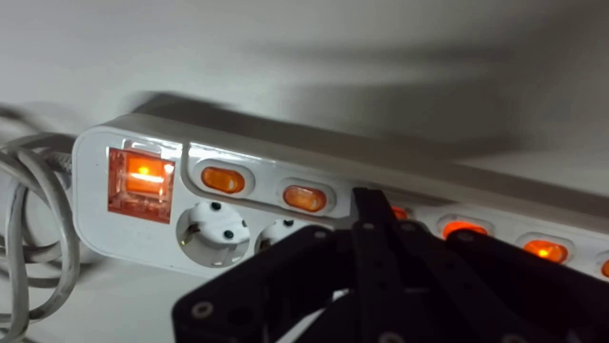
Prompt: Tell me if the large switch is beyond 380 mm from the camera. (Y/N)
Response: N

Prompt: Give me the range from the camera to point (97, 127). I need it in millimetres. No need to be exact. Answer in a sentence.
Response: From the viewpoint of this photo, point (97, 127) is 180 mm away.

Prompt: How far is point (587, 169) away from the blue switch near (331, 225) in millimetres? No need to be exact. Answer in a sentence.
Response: I can't see the blue switch here.

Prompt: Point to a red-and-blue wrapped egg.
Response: I can't tell, because I don't see any red-and-blue wrapped egg.

Prompt: distance from camera to point (423, 118) in millimetres? No need to be exact. Answer in a sentence.
Response: Point (423, 118) sits 204 mm from the camera.

